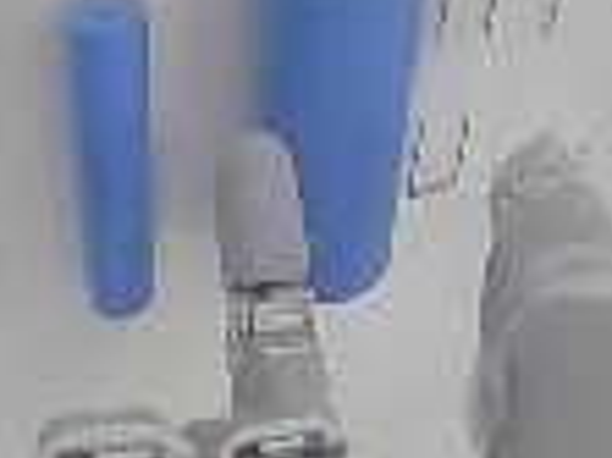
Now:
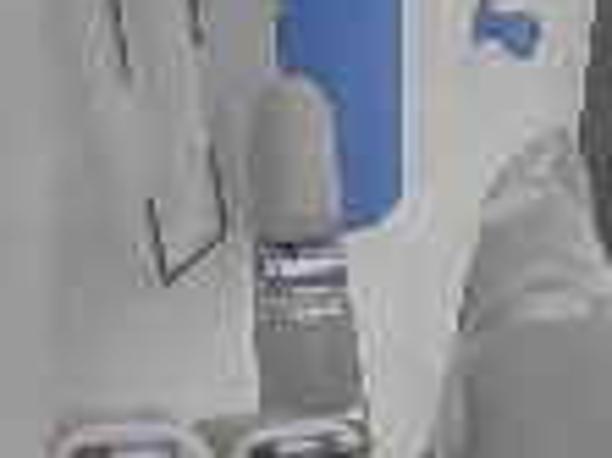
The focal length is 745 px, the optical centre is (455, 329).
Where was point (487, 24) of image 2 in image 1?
out of view
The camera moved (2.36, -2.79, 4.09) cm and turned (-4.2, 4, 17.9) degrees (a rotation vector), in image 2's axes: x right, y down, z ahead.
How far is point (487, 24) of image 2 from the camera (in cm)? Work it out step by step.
In image 1: out of view, so can't triangulate
Depth ≈ 23.9 cm
